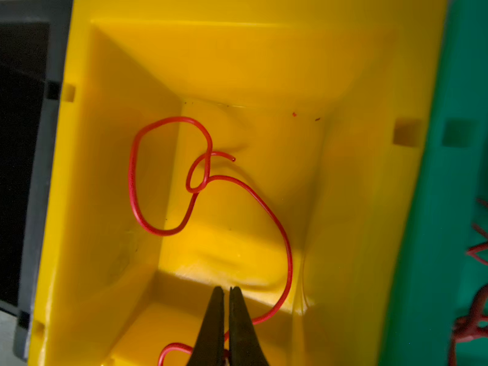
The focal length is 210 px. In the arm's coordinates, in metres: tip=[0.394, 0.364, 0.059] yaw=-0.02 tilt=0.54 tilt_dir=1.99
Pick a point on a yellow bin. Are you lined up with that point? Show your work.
Yellow bin: at (305, 80)
Spot straight below the gripper: (240, 261)
Error right in the image ≈ 0.037 m
Error up in the image ≈ 0.089 m
Image right, in the arm's axes = (cos(yaw), sin(yaw)) = (cos(-0.02), sin(-0.02)) = (1.000, -0.020)
Image up, in the arm's axes = (-sin(yaw), cos(yaw)) = (0.020, 1.000)
Move = error right × image right + error up × image up = 0.037 × (1.000, -0.020) + 0.089 × (0.020, 1.000) = (0.039, 0.088) m
Goal = tip + move = (0.394, 0.364) + (0.039, 0.088) = (0.433, 0.452) m
Distance to move = √(0.039² + 0.088²) = 0.096 m
Lined up (within 0.02 m)? 0.096 ≥ 0.02, so no
